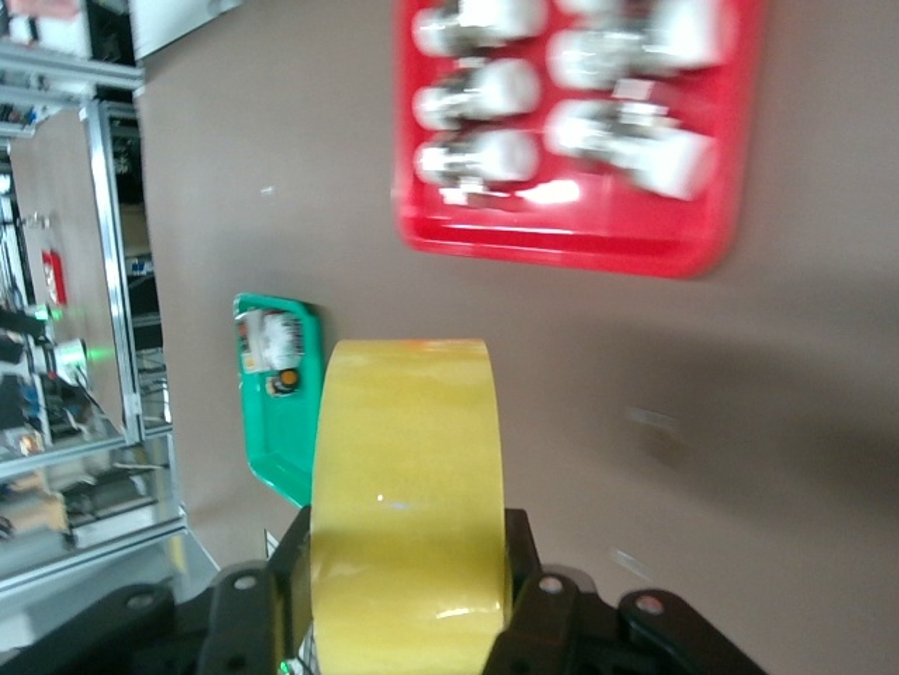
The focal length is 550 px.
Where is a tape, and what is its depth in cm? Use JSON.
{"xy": [410, 587], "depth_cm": 12.6}
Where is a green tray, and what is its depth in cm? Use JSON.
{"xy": [278, 422], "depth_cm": 92.6}
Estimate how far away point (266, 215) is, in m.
0.868
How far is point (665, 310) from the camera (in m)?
0.402
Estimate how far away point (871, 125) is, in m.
0.299
